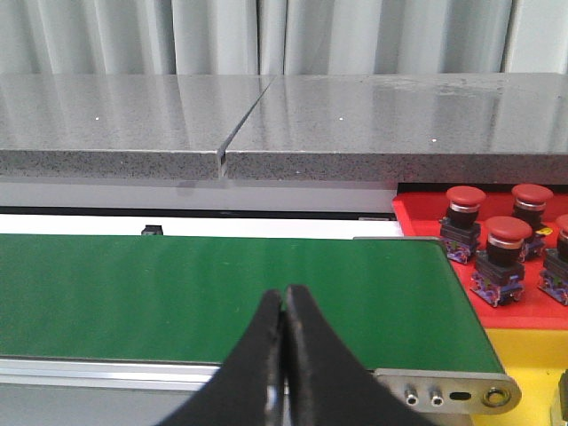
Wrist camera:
Question: Which sits closer to the camera, the point at <444, 27> or the point at <81, 379>, in this frame?
Answer: the point at <81, 379>

Question: How far off is the point at <178, 328> from whoever took this picture? A rough figure will do.
Answer: 284 millimeters

Question: Relative to the camera, is the point at <291, 76> farther off than the point at <14, 272>? True or false?
Answer: true

Question: the depth at the point at <516, 238>? A rough figure will do.
Answer: 371 millimeters

Question: how far away is the point at <67, 273> from the camera in this shot
A rough figure will do.
Answer: 342 millimeters

